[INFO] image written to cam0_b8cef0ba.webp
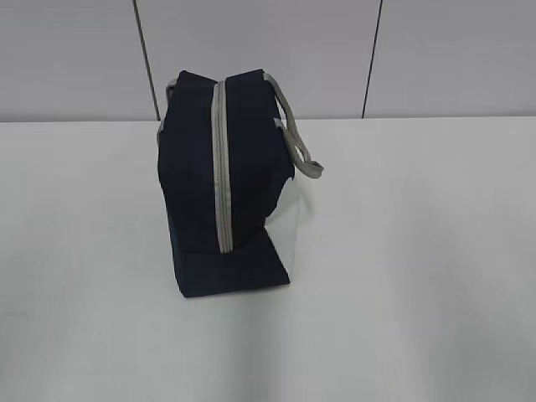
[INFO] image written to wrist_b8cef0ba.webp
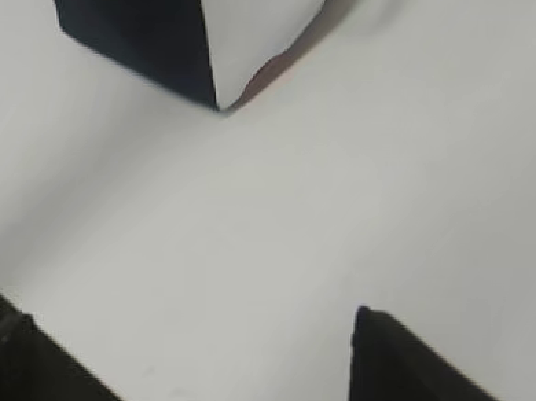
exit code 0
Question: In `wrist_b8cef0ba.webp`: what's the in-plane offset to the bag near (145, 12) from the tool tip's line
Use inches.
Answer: left 0.9, up 0.7

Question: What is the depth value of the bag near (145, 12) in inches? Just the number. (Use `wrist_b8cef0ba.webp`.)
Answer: 16.1

